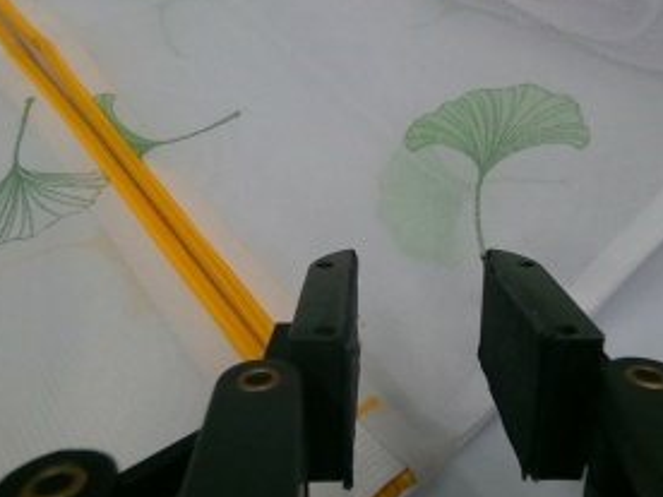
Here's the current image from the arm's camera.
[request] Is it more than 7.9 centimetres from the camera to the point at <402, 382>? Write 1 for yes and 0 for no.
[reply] 1
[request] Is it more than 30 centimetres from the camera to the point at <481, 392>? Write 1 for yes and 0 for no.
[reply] 0
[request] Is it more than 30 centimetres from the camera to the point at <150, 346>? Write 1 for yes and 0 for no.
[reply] 0
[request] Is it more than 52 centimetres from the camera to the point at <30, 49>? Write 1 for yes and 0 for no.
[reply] 0
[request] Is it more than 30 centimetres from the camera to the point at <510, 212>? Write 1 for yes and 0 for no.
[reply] 0
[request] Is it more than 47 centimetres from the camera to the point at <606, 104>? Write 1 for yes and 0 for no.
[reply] 0
